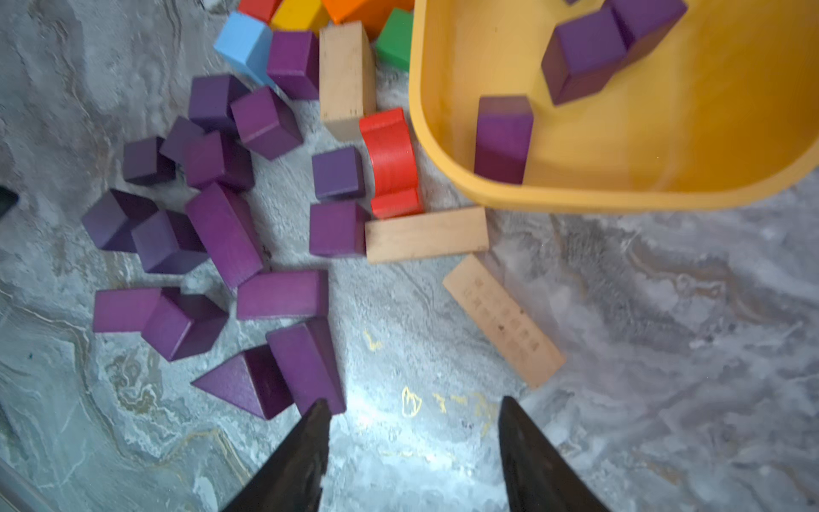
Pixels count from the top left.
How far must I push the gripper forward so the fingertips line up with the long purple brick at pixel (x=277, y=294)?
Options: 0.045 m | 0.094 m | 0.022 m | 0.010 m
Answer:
0.094 m
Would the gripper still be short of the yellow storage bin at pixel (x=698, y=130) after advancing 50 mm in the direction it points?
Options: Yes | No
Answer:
Yes
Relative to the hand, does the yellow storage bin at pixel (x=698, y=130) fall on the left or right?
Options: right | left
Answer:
right
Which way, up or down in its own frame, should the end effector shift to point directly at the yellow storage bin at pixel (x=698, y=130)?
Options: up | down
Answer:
up
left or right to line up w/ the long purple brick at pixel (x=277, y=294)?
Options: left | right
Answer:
left
